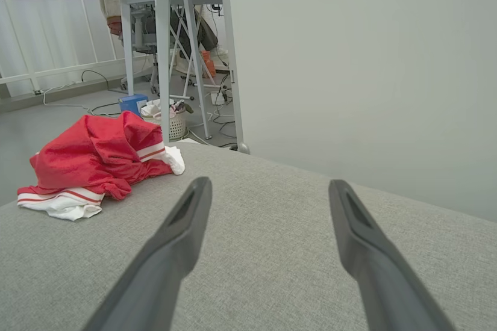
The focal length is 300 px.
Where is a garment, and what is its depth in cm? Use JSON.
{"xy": [108, 152], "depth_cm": 38.2}
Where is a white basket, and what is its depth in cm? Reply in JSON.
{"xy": [178, 129], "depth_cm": 158.8}
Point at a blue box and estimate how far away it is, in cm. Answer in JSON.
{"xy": [132, 102], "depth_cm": 172.6}
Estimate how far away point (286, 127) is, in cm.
74.9
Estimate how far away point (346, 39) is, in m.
0.561
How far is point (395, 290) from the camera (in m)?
0.065
